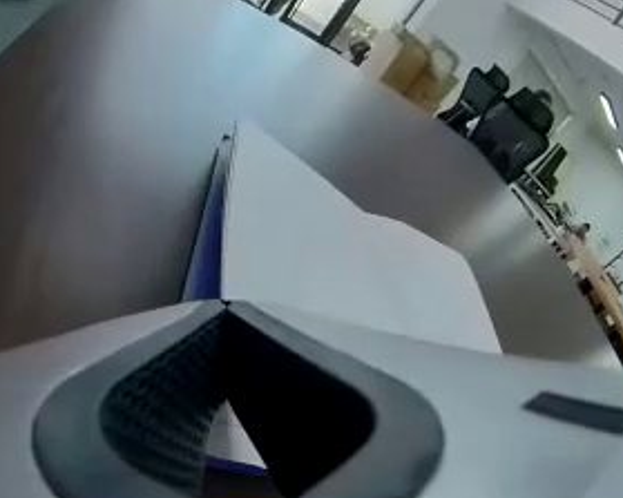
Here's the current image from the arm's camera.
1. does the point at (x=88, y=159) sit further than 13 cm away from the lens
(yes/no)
Yes
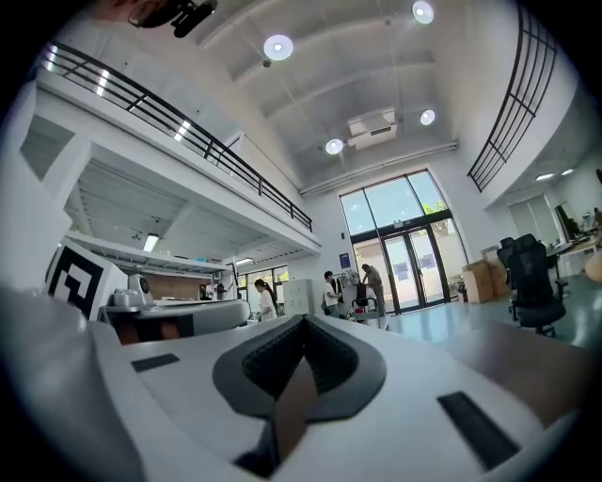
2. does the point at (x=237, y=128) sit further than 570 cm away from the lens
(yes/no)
No
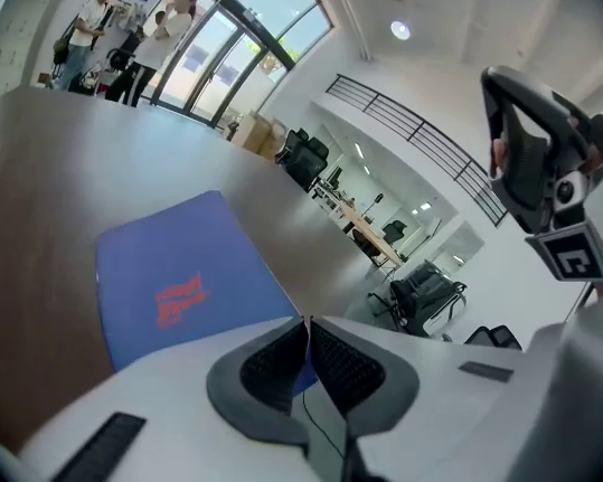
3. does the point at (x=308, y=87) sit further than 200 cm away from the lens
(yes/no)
Yes
